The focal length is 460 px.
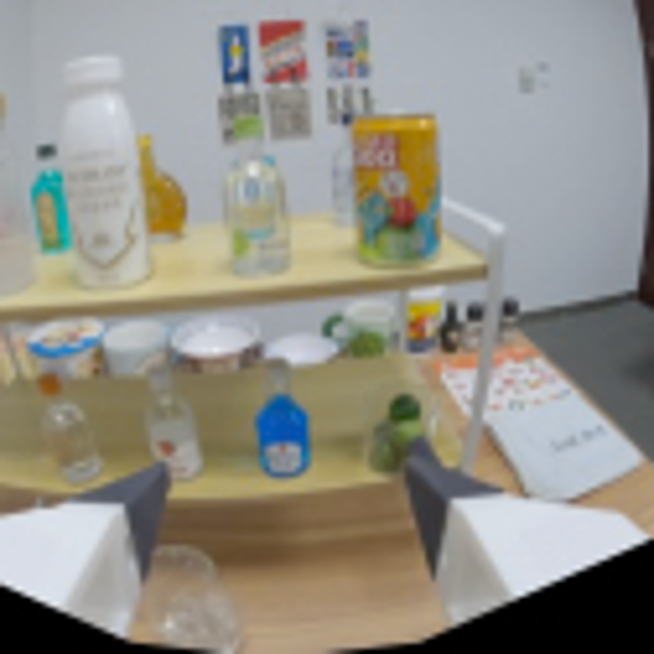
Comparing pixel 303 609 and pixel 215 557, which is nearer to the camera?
pixel 303 609

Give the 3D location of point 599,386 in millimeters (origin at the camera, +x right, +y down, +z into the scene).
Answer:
(1307, 337, 1877)

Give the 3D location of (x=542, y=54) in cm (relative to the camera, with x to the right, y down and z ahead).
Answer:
(120.8, -137.3, 189.4)

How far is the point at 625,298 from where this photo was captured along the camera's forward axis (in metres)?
2.62

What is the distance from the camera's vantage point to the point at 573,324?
97.19 inches

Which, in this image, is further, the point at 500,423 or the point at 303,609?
the point at 500,423

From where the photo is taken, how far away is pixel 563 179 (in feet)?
7.23

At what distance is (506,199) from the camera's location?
219.8 cm

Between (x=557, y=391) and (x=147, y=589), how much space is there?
65.1 centimetres

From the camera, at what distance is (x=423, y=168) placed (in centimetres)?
24.9

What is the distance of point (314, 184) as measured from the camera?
6.637 ft

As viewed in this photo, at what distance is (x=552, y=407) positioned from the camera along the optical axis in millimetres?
623

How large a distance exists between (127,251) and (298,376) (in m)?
0.27

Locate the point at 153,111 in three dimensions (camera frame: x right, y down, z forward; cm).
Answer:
(-77.5, -95.6, 176.5)

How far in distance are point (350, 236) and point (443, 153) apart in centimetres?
193.7

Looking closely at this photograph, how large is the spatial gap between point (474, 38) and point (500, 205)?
870 millimetres

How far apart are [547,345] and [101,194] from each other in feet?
8.04

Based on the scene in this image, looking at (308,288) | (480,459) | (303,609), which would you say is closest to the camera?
(308,288)

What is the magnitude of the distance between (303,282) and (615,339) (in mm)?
2591

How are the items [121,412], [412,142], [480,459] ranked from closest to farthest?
[412,142]
[121,412]
[480,459]

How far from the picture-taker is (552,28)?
1.83 m

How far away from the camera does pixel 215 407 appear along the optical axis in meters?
0.44
